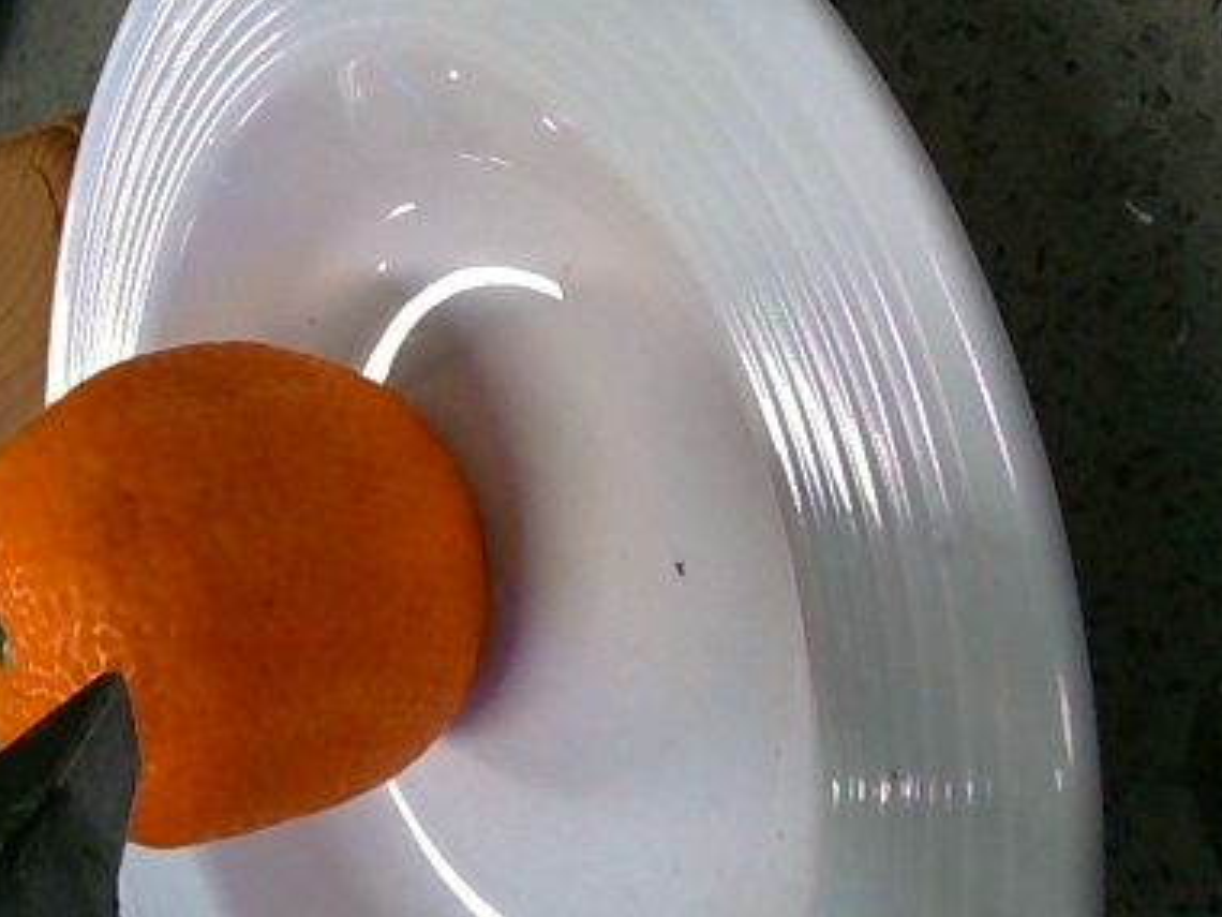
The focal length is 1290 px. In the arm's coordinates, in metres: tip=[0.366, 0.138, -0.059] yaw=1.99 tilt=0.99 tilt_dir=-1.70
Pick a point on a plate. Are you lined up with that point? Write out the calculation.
Plate: pixel (789, 374)
Spot straight below the gripper: (825, 665)
Gap right in the image ~ -0.004 m
Gap up in the image ~ 0.026 m
Image right, in the arm's axes = (cos(yaw), sin(yaw)) = (cos(1.99), sin(1.99)) = (-0.407, 0.913)
Image up, in the arm's axes = (-sin(yaw), cos(yaw)) = (-0.913, -0.407)
Move = gap right * image right + gap up * image up = -0.004 * (-0.407, 0.913) + 0.026 * (-0.913, -0.407) = (-0.022, -0.014) m
Goal = tip + move = (0.366, 0.138) + (-0.022, -0.014) = (0.344, 0.124) m
Distance to move = sqrt((-0.022)**2 + (-0.014)**2) = 0.026 m
Lined up (within 0.02 m)? 0.026 >= 0.02, so no
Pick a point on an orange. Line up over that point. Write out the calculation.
Orange: pixel (226, 603)
Spot straight below the gripper: (825, 665)
Gap right in the image ~ -0.072 m
Gap up in the image ~ -0.005 m, ignoring height (the point only appears above the landing spot because of the viewpoint)
Image right, in the arm's axes = (cos(yaw), sin(yaw)) = (cos(1.99), sin(1.99)) = (-0.407, 0.913)
Image up, in the arm's axes = (-sin(yaw), cos(yaw)) = (-0.913, -0.407)
Move = gap right * image right + gap up * image up = -0.072 * (-0.407, 0.913) + (-0.005) * (-0.913, -0.407) = (0.034, -0.064) m
Goal = tip + move = (0.366, 0.138) + (0.034, -0.064) = (0.400, 0.074) m
Distance to move = sqrt(0.034**2 + (-0.064)**2) = 0.072 m
Lined up before moving (within 0.02 m)? 0.072 >= 0.02, so no
